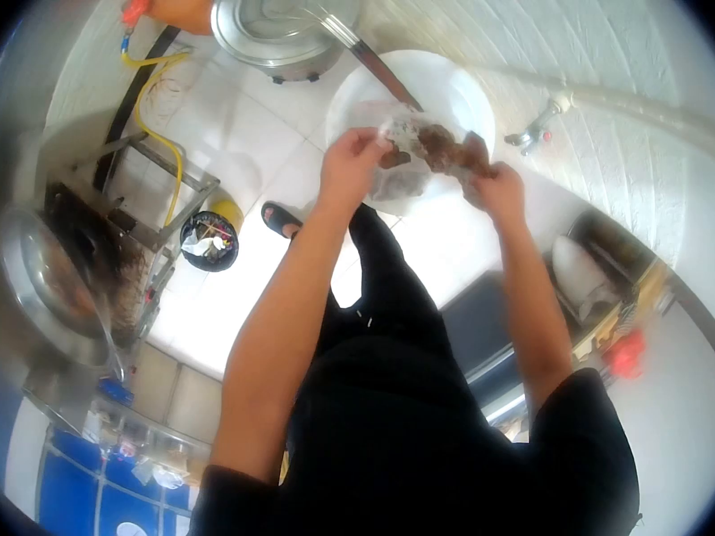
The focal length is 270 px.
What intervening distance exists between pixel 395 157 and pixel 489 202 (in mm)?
332

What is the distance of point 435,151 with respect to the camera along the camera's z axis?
52.4cm

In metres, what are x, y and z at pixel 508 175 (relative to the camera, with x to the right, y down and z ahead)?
(0.243, -0.150, 0.376)

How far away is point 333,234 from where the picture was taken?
1.092 feet

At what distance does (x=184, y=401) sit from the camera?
1791 millimetres

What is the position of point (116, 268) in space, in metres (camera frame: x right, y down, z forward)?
(-0.782, -0.003, 0.634)

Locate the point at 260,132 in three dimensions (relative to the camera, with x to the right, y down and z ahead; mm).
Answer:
(-444, -624, 1090)

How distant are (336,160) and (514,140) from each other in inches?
12.17

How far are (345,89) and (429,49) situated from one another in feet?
1.24

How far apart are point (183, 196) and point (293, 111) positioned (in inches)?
29.65

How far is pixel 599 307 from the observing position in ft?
4.81

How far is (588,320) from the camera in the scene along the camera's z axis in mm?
1455

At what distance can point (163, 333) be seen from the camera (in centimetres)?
194.0

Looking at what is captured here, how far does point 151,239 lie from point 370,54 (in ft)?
2.55

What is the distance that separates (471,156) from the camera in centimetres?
43.5

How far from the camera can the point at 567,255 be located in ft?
6.13

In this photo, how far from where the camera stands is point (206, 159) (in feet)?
3.73

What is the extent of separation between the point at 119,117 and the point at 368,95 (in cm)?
124.4
